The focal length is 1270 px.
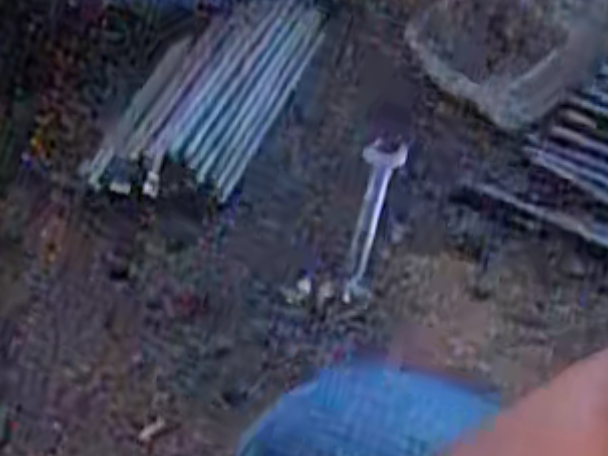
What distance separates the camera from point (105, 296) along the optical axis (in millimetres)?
1194

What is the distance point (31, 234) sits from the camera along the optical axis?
4.137 feet

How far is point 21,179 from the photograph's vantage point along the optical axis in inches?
48.80

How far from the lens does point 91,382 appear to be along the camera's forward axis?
3.943 ft

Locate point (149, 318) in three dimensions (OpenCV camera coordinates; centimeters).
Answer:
(-13.9, 8.3, 119.0)

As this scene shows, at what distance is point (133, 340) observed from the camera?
1196mm

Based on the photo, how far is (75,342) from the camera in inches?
47.33

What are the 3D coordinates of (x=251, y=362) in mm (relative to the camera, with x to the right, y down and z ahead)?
(-46, 121, 1156)

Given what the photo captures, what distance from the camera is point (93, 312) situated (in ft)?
3.919

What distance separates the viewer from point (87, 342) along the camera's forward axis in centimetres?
119.8

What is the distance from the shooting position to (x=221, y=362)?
1190 mm
